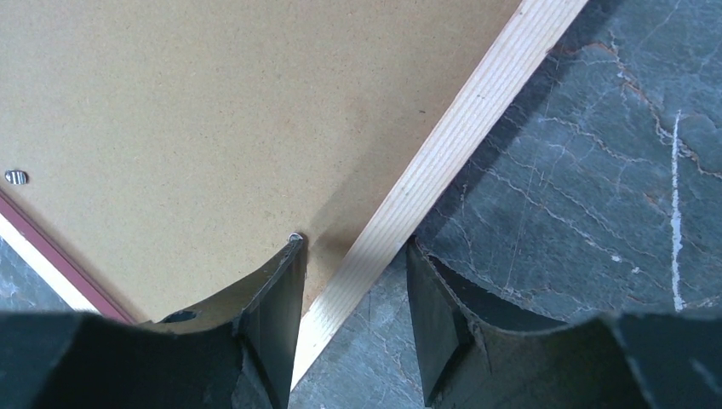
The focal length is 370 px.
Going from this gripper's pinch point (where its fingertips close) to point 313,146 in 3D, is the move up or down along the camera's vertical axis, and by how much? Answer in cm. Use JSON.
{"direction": "up", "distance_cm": 4.1}

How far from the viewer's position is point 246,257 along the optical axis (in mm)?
176

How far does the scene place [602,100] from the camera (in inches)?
4.75

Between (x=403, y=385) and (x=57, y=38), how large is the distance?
24.8 cm

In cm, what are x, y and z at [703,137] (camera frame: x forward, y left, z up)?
(11.3, -10.7, 2.1)

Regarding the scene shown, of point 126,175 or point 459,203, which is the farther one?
point 126,175

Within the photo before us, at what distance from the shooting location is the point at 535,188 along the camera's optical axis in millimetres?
133

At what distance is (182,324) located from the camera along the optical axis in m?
0.07

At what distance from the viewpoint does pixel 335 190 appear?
0.505ft

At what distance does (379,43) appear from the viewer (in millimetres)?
136

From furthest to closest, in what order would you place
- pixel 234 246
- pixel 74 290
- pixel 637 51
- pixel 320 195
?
pixel 74 290 → pixel 234 246 → pixel 320 195 → pixel 637 51

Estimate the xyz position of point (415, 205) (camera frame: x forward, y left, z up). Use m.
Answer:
(0.132, -0.020, 0.000)

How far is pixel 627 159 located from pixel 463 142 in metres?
0.06

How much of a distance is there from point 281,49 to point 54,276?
0.19m

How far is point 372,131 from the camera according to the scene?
0.14 metres

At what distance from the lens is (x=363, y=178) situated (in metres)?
0.15

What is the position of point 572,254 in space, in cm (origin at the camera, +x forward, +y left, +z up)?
(13.3, -7.8, -1.8)

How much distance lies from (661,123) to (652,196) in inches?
0.92

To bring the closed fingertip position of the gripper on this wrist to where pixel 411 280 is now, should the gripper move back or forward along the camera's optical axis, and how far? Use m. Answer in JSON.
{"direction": "back", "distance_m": 0.025}

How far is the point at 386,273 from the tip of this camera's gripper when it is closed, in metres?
0.02

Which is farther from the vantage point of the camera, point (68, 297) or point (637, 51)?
point (68, 297)

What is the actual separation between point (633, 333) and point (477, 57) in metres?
0.11

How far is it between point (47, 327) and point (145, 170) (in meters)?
0.18

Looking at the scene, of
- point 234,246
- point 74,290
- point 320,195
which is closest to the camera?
point 320,195

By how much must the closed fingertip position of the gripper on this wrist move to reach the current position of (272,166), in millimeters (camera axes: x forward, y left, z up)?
(12, 36, 34)

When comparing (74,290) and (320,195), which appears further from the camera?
(74,290)

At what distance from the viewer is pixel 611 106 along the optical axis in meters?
0.12
